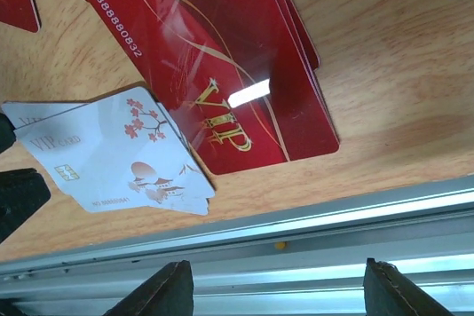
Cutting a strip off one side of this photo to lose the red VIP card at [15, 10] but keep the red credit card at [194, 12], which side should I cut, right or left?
Left.
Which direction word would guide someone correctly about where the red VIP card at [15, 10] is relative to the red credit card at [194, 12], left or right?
Left.
